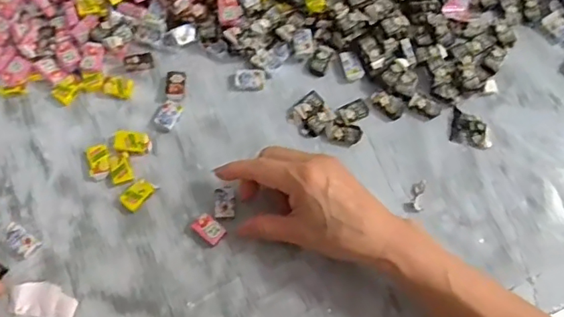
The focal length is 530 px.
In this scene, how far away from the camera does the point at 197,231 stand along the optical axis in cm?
43.7

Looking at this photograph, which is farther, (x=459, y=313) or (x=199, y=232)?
(x=199, y=232)

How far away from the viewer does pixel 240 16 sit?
0.49 metres

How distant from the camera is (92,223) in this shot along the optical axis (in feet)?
1.46

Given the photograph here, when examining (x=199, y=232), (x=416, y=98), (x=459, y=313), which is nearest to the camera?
(x=459, y=313)

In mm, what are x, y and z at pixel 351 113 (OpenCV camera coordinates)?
(63, -41, 478)

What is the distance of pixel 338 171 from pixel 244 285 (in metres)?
0.12

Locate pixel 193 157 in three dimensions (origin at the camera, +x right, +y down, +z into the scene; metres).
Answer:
(-0.078, -0.001, 0.468)

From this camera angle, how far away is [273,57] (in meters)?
0.49

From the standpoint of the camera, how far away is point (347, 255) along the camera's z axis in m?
0.39

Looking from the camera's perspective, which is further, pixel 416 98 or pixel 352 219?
pixel 416 98

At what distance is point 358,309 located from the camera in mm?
426

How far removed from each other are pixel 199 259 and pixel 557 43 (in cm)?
39.1

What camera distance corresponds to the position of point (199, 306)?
1.390ft

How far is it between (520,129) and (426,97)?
8.9cm

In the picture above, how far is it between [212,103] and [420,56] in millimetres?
198

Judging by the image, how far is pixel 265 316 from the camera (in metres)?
0.42

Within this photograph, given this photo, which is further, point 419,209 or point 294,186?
point 419,209

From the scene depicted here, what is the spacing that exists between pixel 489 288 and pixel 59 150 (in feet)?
1.21

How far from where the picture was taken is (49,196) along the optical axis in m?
0.45

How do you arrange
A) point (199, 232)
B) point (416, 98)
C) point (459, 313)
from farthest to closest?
point (416, 98) → point (199, 232) → point (459, 313)

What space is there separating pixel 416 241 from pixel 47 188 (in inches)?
12.16

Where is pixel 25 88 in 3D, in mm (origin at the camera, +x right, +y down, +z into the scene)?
(-232, -63, 477)
